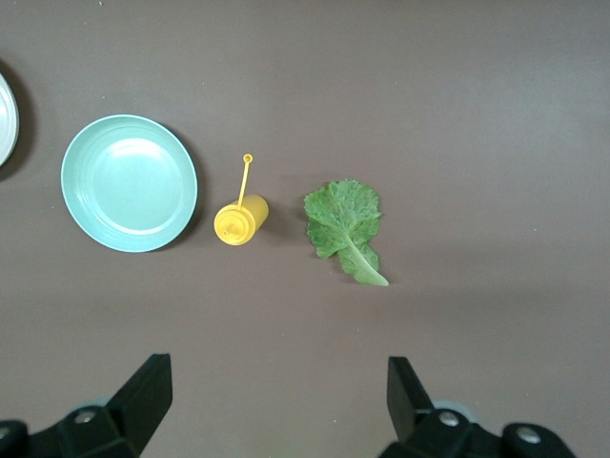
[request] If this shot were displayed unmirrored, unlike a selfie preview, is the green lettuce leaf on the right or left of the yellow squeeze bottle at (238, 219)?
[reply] right
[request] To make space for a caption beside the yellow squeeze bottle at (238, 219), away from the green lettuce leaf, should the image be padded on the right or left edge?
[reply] left
